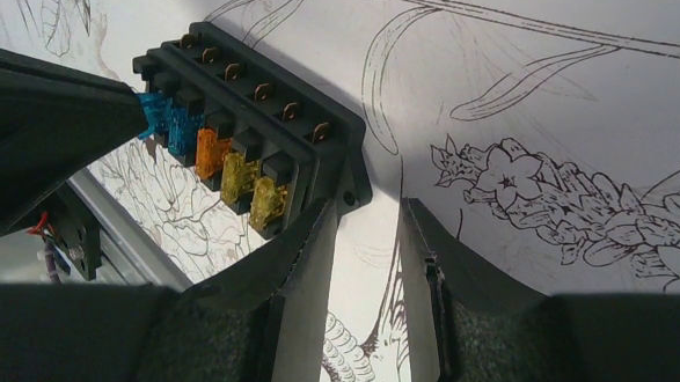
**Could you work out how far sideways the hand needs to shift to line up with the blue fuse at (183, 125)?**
6 centimeters to the left

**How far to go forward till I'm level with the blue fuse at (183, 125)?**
3 centimeters

